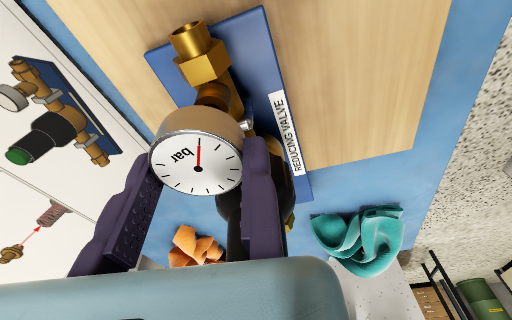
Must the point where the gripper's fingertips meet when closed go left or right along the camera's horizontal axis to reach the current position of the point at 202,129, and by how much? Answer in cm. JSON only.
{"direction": "left", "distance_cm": 1.7}

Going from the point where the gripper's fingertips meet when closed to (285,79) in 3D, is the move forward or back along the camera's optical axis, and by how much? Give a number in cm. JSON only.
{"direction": "forward", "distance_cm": 8.1}

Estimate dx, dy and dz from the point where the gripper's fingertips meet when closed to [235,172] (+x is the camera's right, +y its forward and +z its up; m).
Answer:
(-0.004, -0.006, -0.012)

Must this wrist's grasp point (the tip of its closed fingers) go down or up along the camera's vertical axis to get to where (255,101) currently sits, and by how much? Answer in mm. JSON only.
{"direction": "up", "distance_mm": 48}

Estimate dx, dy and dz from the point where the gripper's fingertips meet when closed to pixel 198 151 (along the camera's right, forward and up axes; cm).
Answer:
(-2.0, -1.7, -0.2)

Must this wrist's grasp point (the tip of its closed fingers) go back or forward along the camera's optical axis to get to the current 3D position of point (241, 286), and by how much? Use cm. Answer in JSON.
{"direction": "back", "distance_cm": 6.7}

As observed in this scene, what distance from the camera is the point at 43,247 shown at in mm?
192

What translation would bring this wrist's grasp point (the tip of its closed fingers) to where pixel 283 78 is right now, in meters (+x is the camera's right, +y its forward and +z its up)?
(0.031, 0.081, 0.068)

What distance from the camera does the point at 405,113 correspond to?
0.230 metres

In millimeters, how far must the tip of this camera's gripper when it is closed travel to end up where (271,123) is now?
110

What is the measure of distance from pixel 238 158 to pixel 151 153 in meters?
0.040

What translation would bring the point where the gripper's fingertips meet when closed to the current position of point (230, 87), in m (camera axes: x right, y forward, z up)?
(-0.013, 0.043, 0.047)

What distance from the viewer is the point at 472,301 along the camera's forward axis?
3355 mm

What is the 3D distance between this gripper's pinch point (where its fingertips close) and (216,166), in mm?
19

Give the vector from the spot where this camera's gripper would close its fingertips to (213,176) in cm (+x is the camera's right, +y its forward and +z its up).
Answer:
(-1.6, -0.4, -1.4)

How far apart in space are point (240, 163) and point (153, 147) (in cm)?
4.0

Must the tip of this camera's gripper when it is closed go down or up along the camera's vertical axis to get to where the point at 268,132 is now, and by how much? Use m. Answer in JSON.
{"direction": "up", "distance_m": 0.023}

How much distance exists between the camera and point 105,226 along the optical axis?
8.7 cm

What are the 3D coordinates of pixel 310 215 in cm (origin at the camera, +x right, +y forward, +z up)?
(9.7, 39.1, -9.8)

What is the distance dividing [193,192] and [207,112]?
4.6 centimetres
